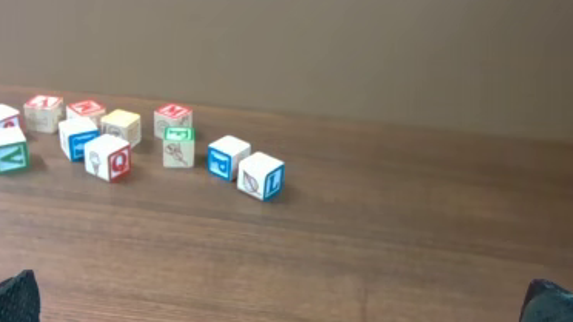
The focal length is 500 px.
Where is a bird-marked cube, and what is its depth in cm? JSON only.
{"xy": [262, 168], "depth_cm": 45.3}
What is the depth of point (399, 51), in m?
0.598
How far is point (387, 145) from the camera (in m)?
0.582
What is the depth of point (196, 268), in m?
0.370
